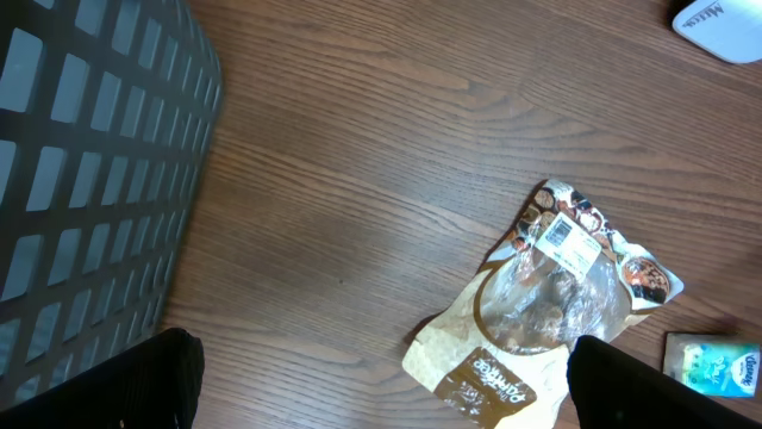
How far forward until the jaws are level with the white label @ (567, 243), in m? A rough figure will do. 0.23 m
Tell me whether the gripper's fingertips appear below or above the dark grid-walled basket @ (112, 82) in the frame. below
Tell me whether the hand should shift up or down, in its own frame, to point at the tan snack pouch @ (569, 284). down
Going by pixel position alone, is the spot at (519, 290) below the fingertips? no
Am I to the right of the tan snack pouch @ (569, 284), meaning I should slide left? no
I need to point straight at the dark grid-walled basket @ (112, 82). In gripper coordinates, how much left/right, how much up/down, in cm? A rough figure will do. 13 cm to the left / 5 cm up
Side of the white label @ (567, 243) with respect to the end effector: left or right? right
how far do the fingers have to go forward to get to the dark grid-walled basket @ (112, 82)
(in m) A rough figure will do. 0.12 m
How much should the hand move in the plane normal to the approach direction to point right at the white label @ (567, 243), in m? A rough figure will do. 0.17 m to the right / 0.10 m down
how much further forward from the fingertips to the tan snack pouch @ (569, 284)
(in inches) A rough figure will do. 8 in
